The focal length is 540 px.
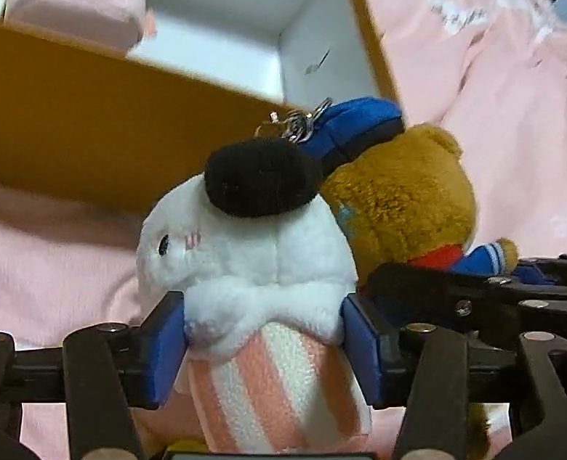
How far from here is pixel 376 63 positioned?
0.33 metres

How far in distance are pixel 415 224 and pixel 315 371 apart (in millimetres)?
76

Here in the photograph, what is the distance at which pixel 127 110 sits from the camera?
0.24m

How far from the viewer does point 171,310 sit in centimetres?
12.9

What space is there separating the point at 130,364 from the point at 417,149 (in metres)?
0.14

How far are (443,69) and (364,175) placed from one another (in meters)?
0.33

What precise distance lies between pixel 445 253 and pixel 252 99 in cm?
11.1

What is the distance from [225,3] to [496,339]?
1.230 ft

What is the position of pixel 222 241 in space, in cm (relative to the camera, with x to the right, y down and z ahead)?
(-1.7, 0.3, 15.3)

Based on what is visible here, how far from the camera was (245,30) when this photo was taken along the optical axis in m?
0.45

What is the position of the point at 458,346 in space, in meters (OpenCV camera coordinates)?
(0.034, 0.023, 0.100)

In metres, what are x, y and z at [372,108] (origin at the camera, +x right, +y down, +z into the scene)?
(0.034, -0.046, 0.202)

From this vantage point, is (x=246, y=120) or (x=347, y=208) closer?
(x=347, y=208)

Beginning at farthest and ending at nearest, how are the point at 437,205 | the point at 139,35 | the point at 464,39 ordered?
the point at 464,39 → the point at 139,35 → the point at 437,205

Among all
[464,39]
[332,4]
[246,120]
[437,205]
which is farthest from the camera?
[464,39]

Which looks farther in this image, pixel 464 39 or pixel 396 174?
pixel 464 39

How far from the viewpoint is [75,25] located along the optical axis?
0.29 meters

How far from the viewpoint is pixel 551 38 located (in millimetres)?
925

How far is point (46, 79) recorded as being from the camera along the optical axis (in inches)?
8.40

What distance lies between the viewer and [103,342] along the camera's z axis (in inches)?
3.88

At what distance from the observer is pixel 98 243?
0.936ft

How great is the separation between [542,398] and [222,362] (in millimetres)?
87
